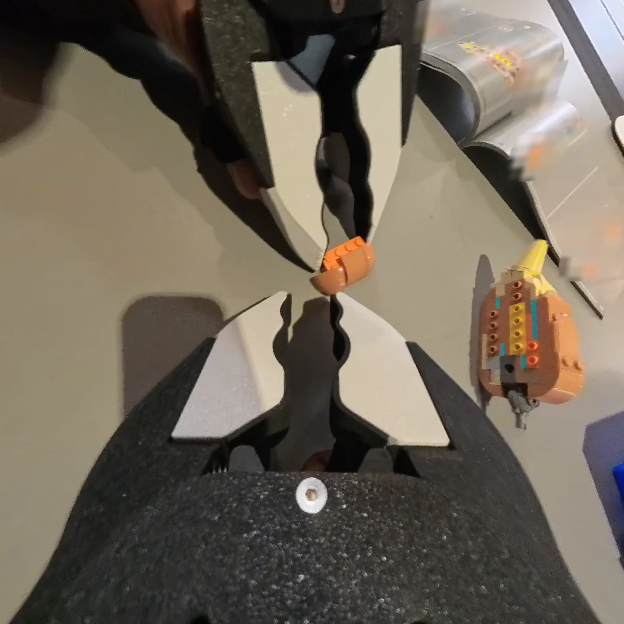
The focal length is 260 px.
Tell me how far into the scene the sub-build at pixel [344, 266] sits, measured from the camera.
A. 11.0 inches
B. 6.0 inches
B

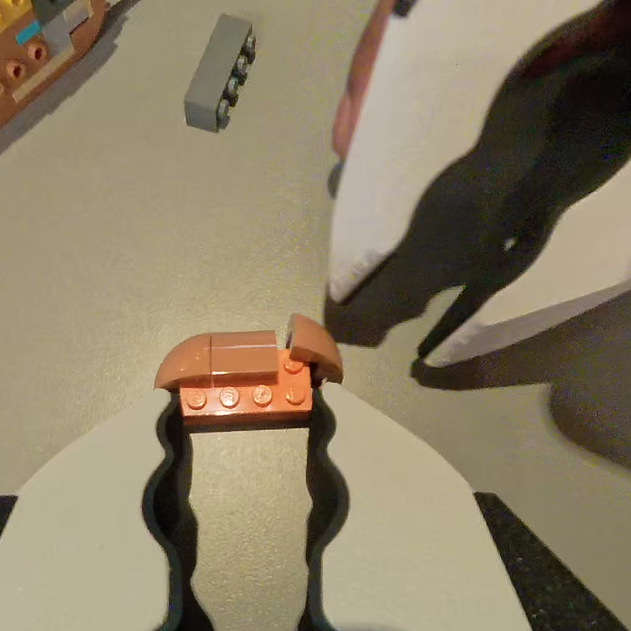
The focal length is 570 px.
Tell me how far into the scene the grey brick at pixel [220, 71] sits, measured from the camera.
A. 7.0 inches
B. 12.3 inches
A

